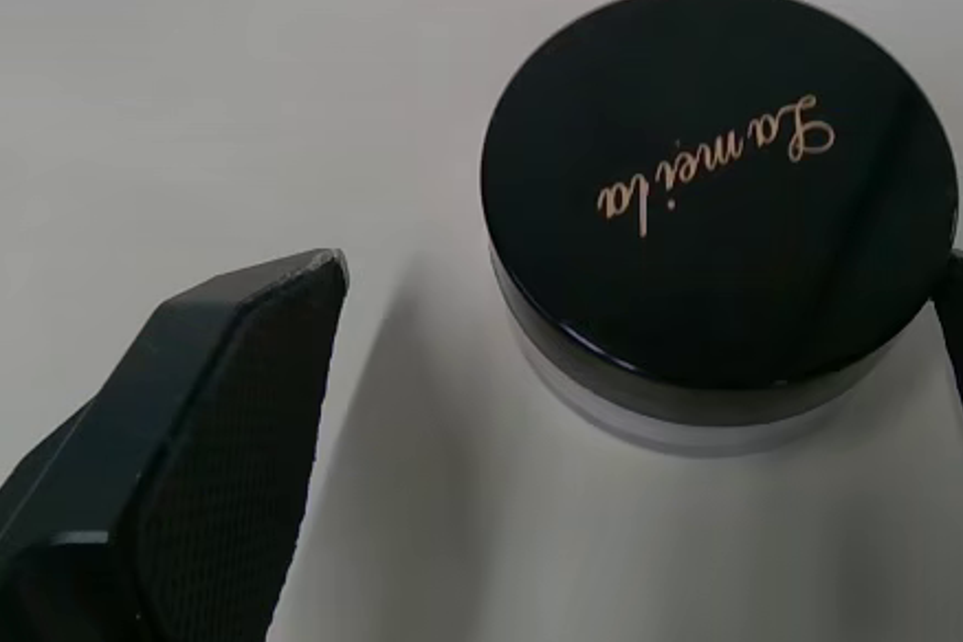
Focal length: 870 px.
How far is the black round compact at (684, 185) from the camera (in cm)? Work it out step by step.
Real size ≈ 4.7 cm
Edge pixels: (544, 45), (865, 366)
Size in the image = √((865 − 544)² + (366 − 45)²) = 454 px
Depth = focal length × real size ÷ size in the image = 870 × 4.7 ÷ 454 = 9.0 cm
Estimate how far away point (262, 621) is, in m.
0.073
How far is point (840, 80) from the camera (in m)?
0.090
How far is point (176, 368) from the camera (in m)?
0.064
